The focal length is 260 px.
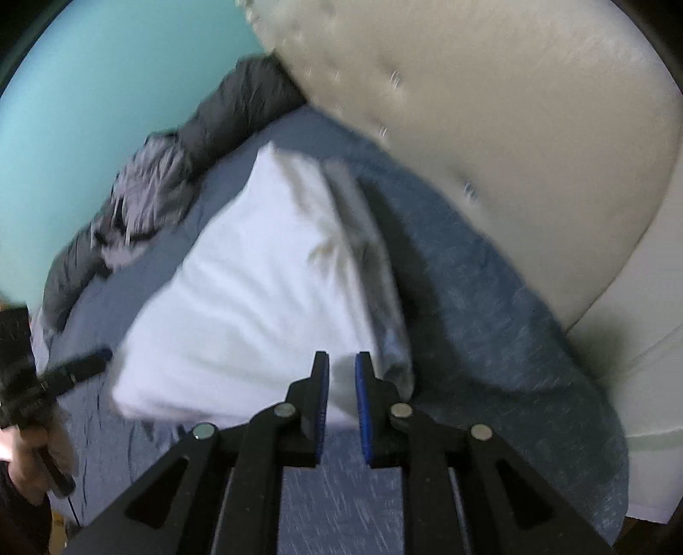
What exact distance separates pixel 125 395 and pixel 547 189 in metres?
0.31

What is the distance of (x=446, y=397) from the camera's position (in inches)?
6.75

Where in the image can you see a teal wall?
(107,86)

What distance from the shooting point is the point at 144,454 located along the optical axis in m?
0.29

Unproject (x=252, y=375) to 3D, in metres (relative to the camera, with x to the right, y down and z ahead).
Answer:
(-0.050, 0.047, 0.139)

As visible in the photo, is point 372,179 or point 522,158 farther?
point 372,179

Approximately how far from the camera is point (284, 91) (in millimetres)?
596

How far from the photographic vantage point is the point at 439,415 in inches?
6.53

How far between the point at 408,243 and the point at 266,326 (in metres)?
0.18

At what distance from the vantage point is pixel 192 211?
64.5cm

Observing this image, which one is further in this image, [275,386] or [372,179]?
[372,179]

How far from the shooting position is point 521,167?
120 millimetres

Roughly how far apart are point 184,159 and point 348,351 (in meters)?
0.87

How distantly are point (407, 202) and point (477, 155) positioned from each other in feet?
0.45

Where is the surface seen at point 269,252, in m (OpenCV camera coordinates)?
(-0.053, -0.031, 0.190)

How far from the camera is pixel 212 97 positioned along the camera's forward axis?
24.04 inches

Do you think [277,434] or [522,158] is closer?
[277,434]

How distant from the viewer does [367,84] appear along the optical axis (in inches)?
9.70
